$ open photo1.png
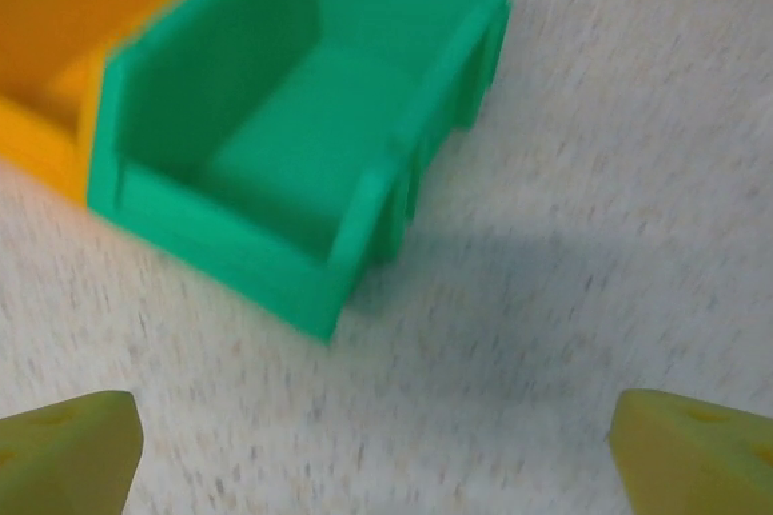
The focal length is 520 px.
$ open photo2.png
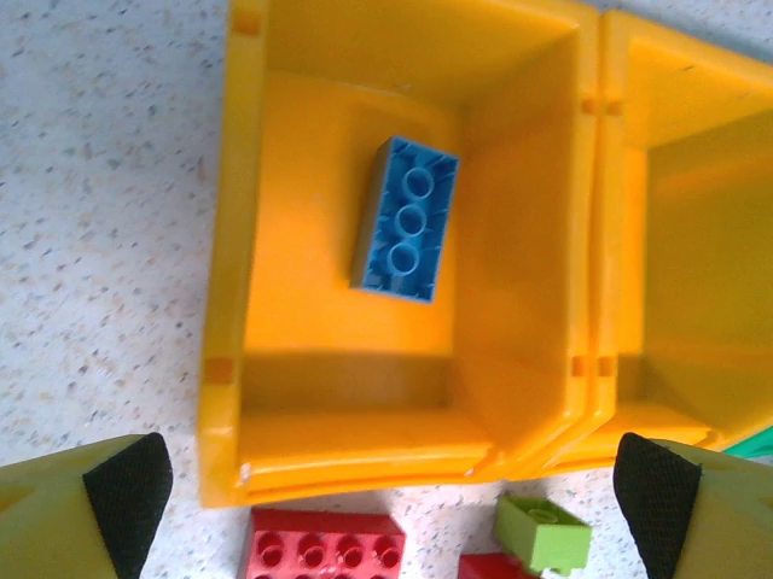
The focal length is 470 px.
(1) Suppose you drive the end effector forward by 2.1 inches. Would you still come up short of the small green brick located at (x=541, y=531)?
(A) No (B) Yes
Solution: (B)
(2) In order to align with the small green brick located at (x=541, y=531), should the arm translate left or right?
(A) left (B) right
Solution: (B)
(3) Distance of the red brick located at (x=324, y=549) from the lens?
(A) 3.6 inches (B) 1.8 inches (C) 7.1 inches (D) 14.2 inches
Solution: (C)
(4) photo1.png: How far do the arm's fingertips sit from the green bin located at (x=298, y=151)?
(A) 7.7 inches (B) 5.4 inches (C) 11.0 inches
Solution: (A)
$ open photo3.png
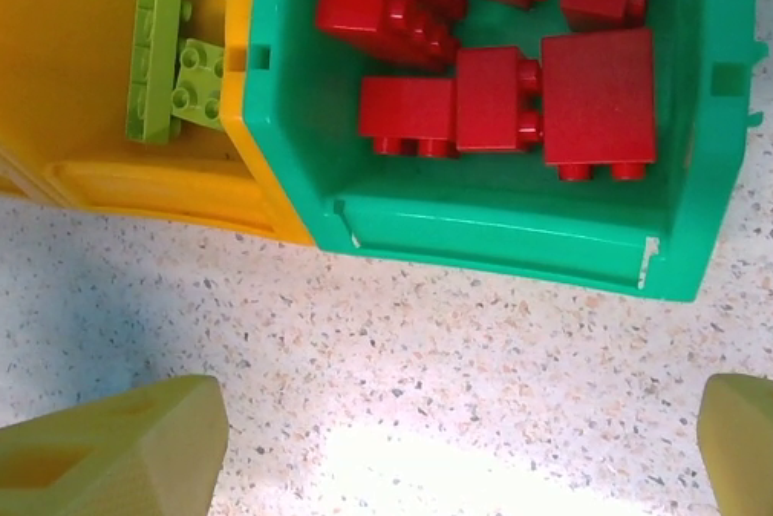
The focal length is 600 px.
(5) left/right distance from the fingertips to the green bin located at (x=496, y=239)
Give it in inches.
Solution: right: 0.4 inches
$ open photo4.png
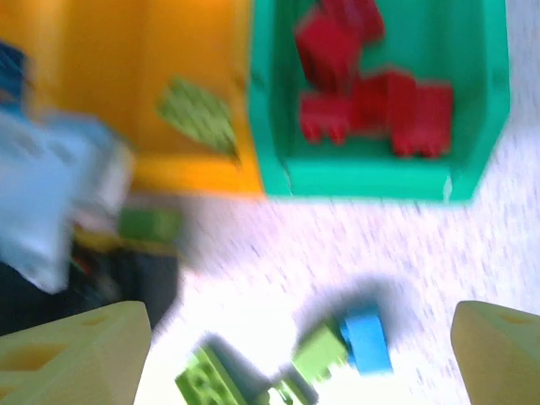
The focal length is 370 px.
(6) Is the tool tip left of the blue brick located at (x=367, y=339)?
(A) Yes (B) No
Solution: (A)
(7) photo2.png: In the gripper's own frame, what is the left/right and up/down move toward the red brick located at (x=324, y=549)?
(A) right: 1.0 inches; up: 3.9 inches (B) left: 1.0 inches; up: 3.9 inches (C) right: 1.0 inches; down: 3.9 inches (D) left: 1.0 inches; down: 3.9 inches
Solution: (D)
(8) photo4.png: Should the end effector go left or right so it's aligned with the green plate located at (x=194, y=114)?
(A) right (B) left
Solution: (B)
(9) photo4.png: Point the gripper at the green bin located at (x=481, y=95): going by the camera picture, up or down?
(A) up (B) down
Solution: (A)
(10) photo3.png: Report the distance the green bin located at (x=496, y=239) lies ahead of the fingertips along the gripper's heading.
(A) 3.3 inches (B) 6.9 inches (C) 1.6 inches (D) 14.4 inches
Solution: (A)
